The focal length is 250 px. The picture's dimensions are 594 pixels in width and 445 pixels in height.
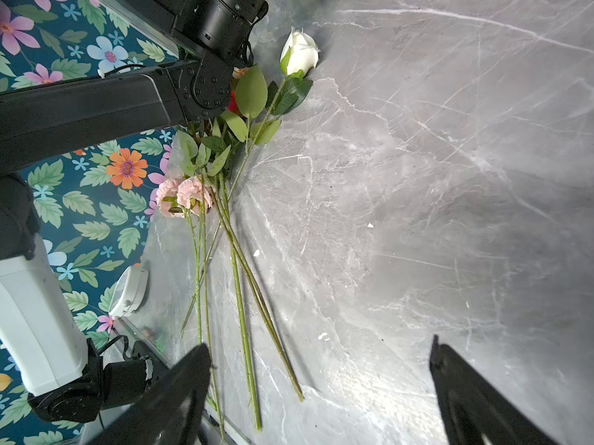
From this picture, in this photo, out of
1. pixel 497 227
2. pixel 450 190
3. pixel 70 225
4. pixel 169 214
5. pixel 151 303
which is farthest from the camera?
pixel 70 225

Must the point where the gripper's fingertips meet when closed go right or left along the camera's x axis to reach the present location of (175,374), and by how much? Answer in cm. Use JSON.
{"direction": "left", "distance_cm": 4.4}

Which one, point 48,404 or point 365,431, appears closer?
point 365,431

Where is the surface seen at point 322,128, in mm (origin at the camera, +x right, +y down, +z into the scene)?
(35, -114, 317)

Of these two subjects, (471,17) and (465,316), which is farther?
(471,17)

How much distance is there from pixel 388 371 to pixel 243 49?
1.199 ft

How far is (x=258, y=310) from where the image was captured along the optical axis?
1.075 feet

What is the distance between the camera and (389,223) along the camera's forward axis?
225 mm

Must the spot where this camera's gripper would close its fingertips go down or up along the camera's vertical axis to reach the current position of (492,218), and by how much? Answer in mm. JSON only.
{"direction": "up", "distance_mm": 50}

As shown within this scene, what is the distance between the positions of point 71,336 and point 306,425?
0.319 m

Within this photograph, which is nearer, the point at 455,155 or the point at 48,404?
the point at 455,155

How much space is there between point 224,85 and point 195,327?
1.138ft

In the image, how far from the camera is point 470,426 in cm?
7.1

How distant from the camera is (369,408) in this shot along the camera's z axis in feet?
0.670

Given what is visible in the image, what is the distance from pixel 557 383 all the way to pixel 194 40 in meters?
0.412

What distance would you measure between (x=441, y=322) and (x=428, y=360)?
0.093ft

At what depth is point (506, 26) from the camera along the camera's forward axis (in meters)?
0.188

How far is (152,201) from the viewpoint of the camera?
78.0 centimetres

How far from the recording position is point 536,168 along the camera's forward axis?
0.157m

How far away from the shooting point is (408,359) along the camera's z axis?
0.626 ft

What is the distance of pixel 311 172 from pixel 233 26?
175 mm

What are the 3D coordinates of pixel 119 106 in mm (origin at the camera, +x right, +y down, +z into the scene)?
(-180, -113, 271)

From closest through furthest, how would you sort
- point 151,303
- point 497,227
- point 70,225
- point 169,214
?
point 497,227 < point 169,214 < point 151,303 < point 70,225

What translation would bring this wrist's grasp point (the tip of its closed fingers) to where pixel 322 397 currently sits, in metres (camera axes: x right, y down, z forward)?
(0.017, 0.106, 0.142)

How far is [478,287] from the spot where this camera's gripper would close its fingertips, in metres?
0.141

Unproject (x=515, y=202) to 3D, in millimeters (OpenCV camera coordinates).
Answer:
(154, -13, 162)

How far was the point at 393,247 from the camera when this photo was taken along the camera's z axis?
0.714 ft
